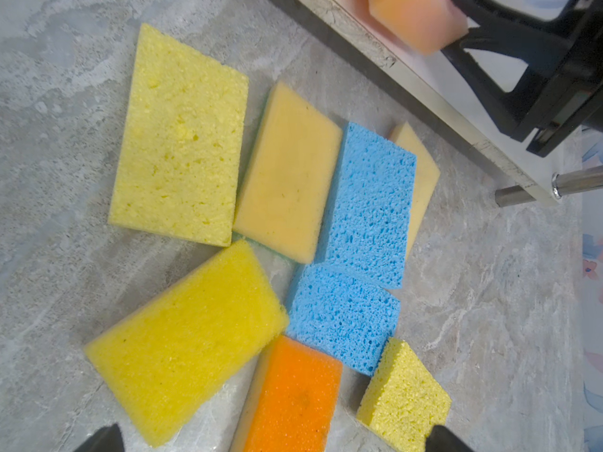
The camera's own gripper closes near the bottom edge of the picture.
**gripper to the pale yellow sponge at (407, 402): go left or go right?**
Right

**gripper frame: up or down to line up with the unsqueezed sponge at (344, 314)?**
Down

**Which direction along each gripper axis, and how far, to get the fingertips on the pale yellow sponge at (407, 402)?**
Right by 12.7 cm, down by 15.1 cm and forward by 14.4 cm

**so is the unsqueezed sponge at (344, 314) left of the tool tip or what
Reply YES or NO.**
NO

